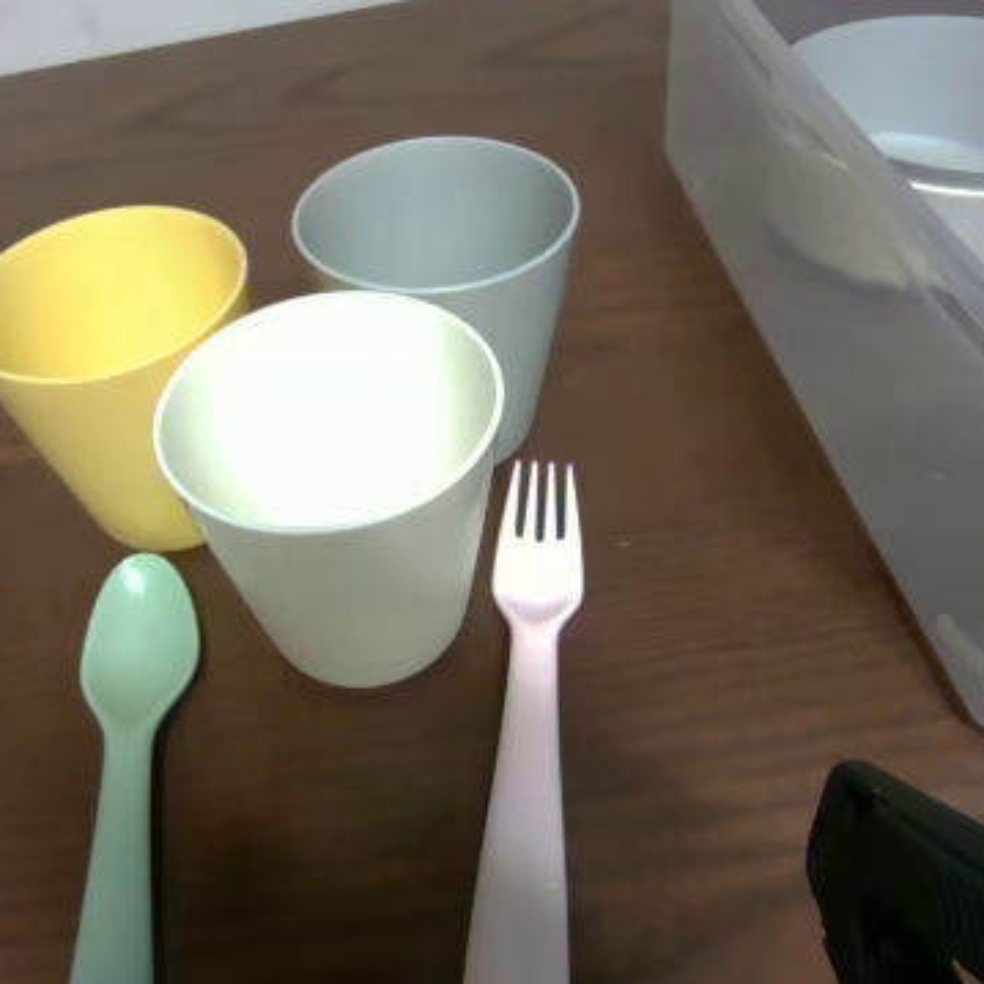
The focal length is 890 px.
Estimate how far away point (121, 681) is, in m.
0.243
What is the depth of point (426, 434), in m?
0.229
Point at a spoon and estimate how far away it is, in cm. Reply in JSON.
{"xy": [138, 656], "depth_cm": 24.8}
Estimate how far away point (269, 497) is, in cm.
24.1
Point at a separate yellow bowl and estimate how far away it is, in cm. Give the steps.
Position in the image: (83, 313)
Endpoints: (67, 482), (118, 210)
Apparent span = √((118 − 67)² + (482 − 210)²) = 277 px
Actual span ≈ 8.1 cm
Distance from the camera = focal length × actual span ÷ apparent span = 890 × 8.1 ÷ 277 = 26.0 cm
